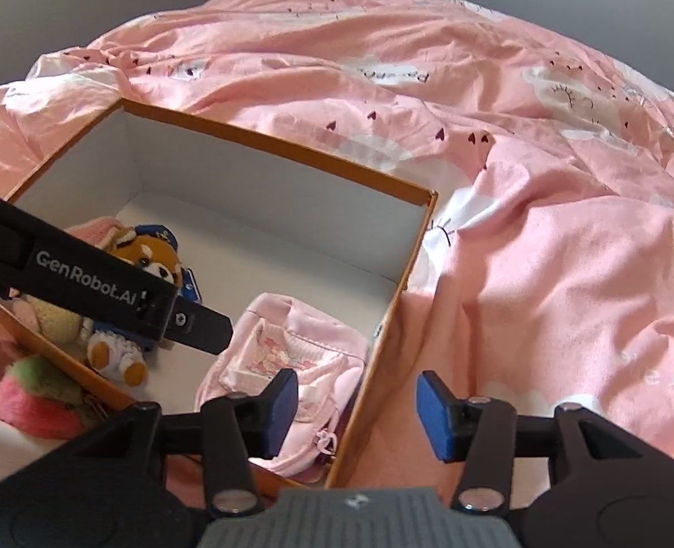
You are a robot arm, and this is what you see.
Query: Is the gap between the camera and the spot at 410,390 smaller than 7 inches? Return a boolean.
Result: False
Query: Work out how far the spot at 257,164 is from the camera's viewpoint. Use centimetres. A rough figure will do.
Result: About 33 centimetres.
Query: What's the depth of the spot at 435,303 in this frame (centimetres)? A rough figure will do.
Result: It's 33 centimetres away.
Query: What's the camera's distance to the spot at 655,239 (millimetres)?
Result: Approximately 299 millimetres.
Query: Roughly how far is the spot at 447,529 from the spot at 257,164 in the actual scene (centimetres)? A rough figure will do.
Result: They're about 32 centimetres apart.
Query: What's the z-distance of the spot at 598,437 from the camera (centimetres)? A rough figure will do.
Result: Close to 7 centimetres.
